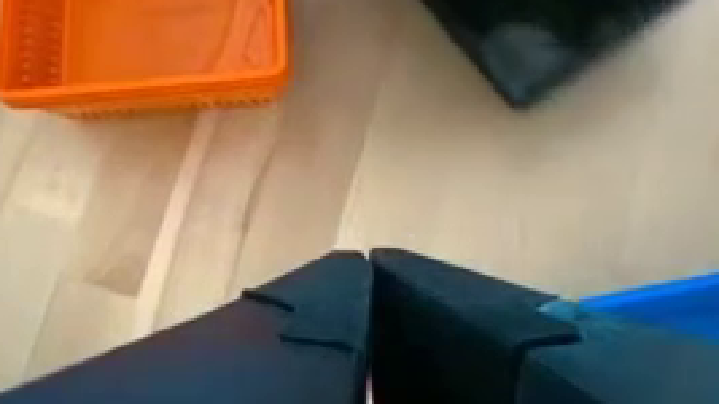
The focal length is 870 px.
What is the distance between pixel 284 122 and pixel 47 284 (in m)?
0.160

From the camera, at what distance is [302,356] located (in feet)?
0.204

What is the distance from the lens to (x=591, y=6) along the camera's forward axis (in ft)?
1.551

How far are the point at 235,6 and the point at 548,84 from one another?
7.34 inches

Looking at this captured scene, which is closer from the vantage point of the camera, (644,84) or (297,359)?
(297,359)

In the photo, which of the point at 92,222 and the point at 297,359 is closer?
the point at 297,359

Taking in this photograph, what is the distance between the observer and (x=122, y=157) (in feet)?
1.613

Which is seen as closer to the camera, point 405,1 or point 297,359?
point 297,359

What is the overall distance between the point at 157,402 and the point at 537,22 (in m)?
0.449

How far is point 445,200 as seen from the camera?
1.556ft

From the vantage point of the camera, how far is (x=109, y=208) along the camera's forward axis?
48.4cm

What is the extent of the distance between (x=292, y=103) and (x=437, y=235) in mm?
111

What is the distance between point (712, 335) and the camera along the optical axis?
0.442 m

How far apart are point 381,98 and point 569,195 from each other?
0.375 feet

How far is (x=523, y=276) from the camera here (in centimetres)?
46.2

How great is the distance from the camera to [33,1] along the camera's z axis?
1.582 ft

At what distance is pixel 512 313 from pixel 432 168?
40.7cm

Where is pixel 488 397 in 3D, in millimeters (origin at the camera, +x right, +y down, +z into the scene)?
(10, 15, 70)

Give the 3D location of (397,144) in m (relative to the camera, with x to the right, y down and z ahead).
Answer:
(0.020, -0.032, 0.484)

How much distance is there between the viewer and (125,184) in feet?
1.597

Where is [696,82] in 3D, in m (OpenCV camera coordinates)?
(0.181, -0.065, 0.484)
